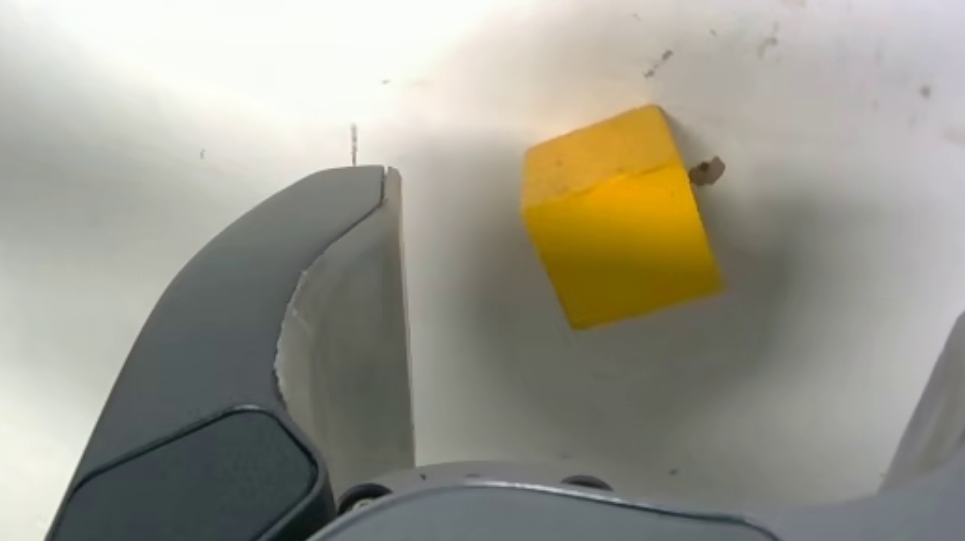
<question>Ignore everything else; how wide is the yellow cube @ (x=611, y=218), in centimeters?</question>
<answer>4.0 centimeters</answer>
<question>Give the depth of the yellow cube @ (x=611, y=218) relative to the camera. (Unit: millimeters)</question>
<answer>184 millimeters</answer>
